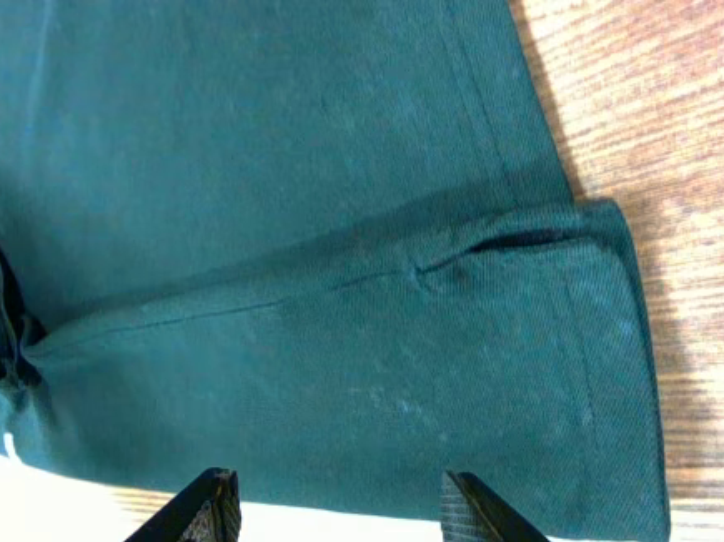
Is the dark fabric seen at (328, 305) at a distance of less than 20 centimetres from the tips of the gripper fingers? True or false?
True

